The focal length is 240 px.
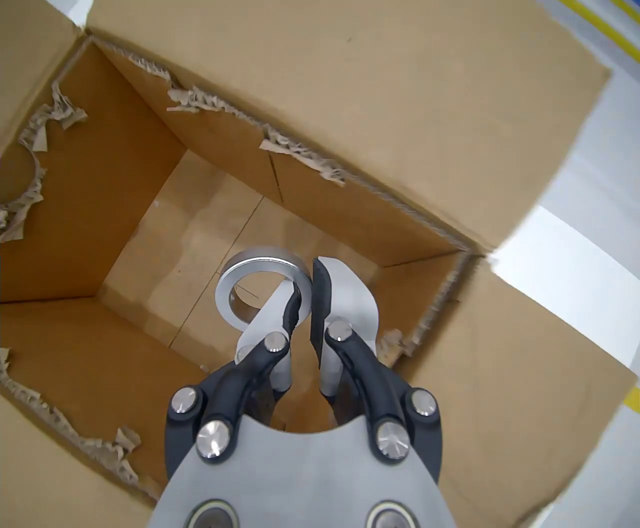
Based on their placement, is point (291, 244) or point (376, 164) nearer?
point (376, 164)

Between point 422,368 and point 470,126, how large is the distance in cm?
14.1

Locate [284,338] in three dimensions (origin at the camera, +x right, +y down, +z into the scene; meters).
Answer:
(-0.011, 0.027, 0.082)

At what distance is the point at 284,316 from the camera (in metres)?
0.100

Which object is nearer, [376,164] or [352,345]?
[352,345]

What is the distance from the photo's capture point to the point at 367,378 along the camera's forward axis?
70mm

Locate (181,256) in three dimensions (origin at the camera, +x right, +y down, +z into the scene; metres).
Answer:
(-0.165, -0.002, 0.293)

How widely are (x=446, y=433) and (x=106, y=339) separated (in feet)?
1.024

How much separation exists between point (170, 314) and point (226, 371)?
0.873 feet

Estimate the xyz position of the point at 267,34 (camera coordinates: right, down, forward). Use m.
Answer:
(-0.029, -0.131, 0.135)

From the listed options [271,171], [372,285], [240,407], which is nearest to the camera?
[240,407]

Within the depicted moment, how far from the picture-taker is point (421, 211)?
0.142 metres

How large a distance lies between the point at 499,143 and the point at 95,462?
0.307 meters

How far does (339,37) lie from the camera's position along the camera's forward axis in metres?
0.131

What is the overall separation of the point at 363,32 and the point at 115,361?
327 millimetres

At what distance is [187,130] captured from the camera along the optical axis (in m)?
0.224

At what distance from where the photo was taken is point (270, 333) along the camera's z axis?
84mm

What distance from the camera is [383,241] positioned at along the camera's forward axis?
211mm

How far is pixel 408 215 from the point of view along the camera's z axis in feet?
0.475

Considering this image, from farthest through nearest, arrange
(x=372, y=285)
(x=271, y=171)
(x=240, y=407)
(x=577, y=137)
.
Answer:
(x=372, y=285) → (x=271, y=171) → (x=577, y=137) → (x=240, y=407)

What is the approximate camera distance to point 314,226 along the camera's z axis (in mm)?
299

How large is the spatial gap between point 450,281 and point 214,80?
0.624 feet

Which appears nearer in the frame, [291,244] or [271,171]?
[271,171]
